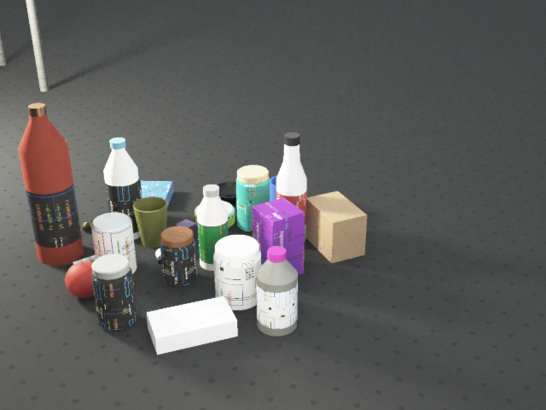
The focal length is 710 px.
Straight-line distance, the bottle at pixel 211,225 to the can at pixel 114,237? (in cm) Roughly is fine. Answer in a sentence.

The distance from the bottle at pixel 211,225 to the can at pixel 114,237 is 18 cm.

How distant is the jar at pixel 113,292 from the box at pixel 191,325? (in cm) Roughly is fine. Answer in a sentence.

The estimated distance from the jar at pixel 113,292 to the box at pixel 191,325 is 14 cm.

In the actual world, the spot at 191,330 is how far from the spot at 256,210? (in cm) Roughly is fine. Answer in a sentence.

The straight-line distance between the spot at 191,330 and the spot at 256,210 is 27 cm.

